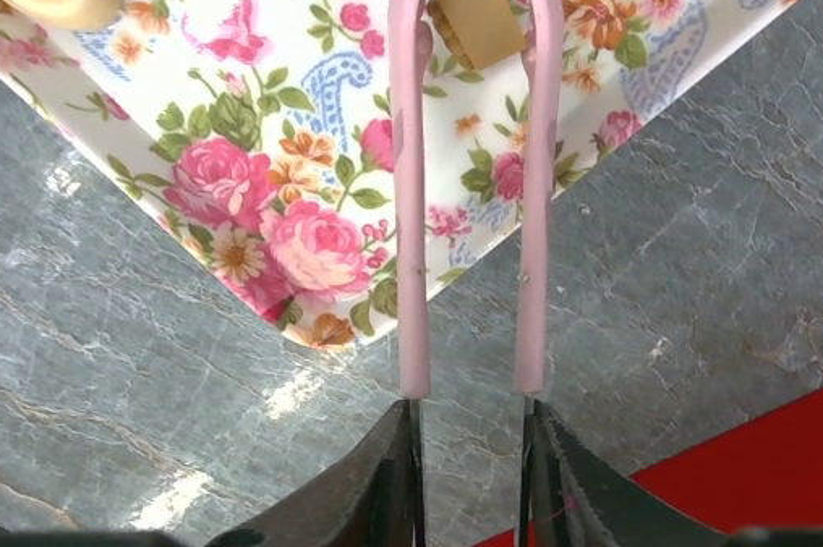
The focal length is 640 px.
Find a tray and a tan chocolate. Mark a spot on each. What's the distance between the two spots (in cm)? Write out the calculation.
Tray: pixel (227, 101), depth ~ 16.6 cm
Tan chocolate: pixel (478, 28), depth ~ 15.6 cm
Gap across the image ~ 6.8 cm
Depth gap = 16.6 - 15.6 = 1.0 cm
Distance = sqrt(gap across the image**2 + depth gap**2) = sqrt(6.8**2 + 1.0**2) = 6.9 cm
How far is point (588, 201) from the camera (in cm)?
18.9
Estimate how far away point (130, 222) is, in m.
0.179
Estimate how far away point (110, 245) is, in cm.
18.1
